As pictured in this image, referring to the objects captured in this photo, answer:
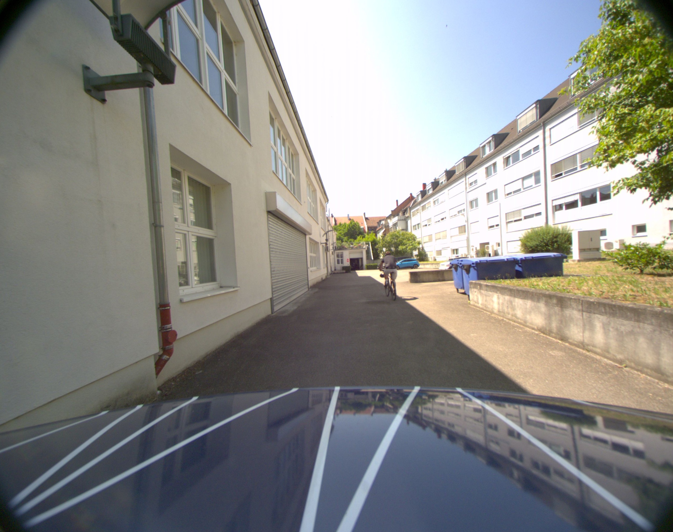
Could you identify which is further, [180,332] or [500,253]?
[500,253]

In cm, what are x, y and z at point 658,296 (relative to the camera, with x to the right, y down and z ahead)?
(518, 46, 382)

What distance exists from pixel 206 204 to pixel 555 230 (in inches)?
835

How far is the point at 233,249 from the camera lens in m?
5.16

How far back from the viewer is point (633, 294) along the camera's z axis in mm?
4070

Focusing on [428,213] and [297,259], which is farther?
[428,213]

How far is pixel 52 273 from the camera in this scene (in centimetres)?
194

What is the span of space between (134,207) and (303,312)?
239 inches

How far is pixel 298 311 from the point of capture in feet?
27.6

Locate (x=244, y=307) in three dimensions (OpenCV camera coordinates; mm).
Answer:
(-2175, 901, 5513)

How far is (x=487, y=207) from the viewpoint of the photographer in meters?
28.6

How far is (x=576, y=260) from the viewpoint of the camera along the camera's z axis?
12862 millimetres

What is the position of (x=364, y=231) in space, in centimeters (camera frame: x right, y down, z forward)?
(844, -1187, 7606)

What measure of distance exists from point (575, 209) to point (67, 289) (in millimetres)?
27472

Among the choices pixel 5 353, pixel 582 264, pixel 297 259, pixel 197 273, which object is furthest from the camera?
pixel 582 264

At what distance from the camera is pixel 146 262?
2.89 m

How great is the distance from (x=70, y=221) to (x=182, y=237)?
7.06 ft

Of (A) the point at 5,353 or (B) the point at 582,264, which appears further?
(B) the point at 582,264

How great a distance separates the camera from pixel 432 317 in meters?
6.25

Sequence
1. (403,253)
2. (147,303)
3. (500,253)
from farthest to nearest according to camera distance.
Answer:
(403,253)
(500,253)
(147,303)

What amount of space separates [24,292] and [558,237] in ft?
74.6

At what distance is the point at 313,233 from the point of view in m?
16.5

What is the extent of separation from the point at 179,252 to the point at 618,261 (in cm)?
988
